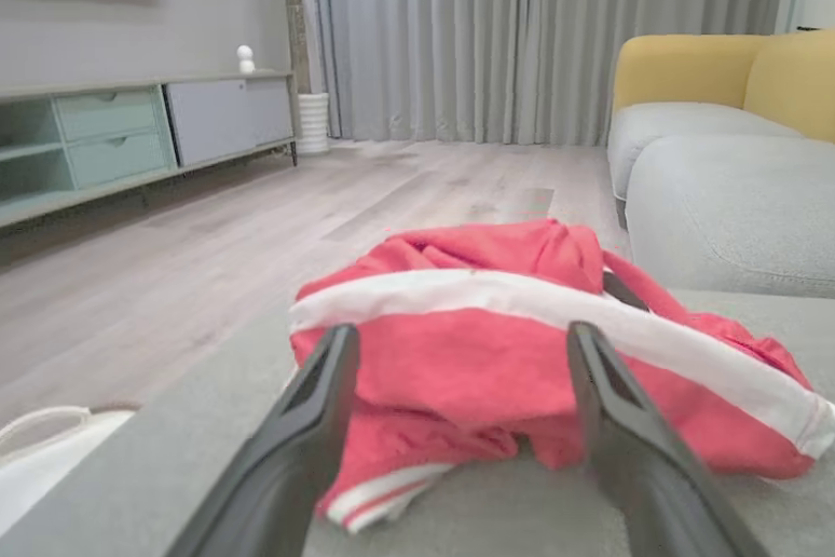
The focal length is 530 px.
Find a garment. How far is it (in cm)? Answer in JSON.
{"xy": [525, 362], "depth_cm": 20.3}
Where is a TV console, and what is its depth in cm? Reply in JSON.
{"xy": [38, 157], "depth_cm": 165.7}
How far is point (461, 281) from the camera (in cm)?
22.3
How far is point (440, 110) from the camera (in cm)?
371.8
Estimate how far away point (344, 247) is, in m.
1.696
